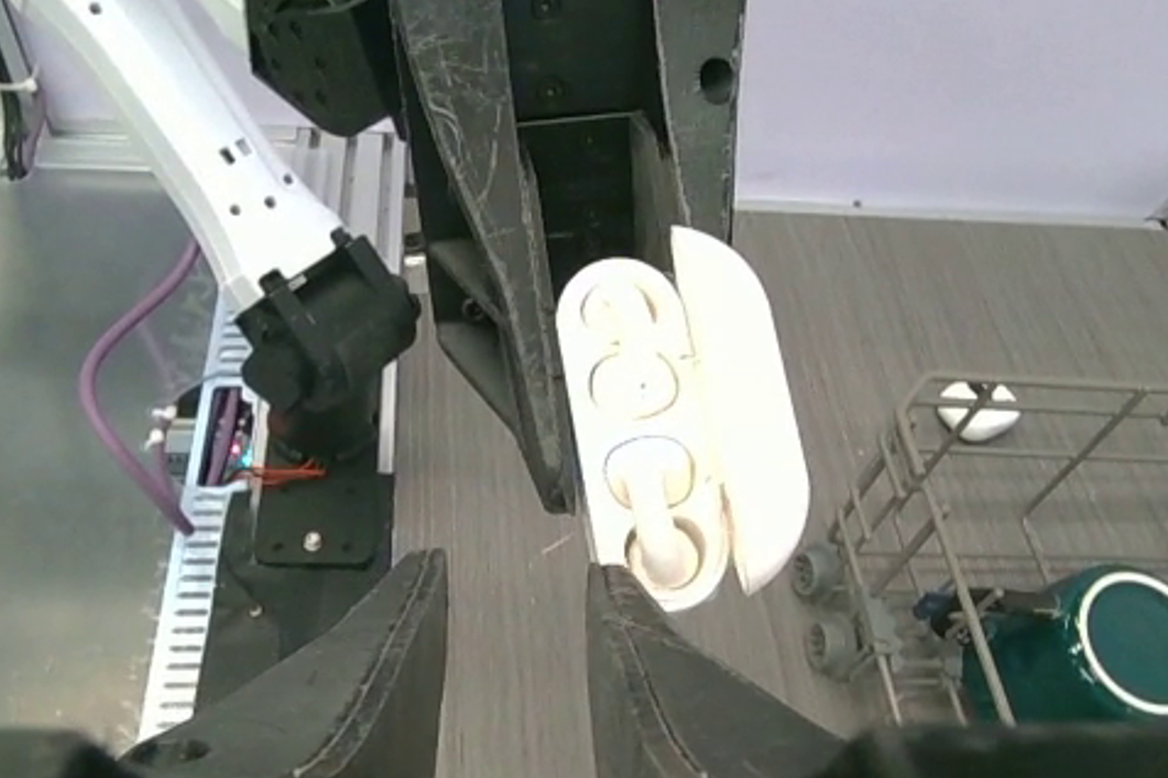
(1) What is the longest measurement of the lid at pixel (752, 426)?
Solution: 2.5 inches.
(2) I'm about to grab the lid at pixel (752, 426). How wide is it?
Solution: 0.6 inches.
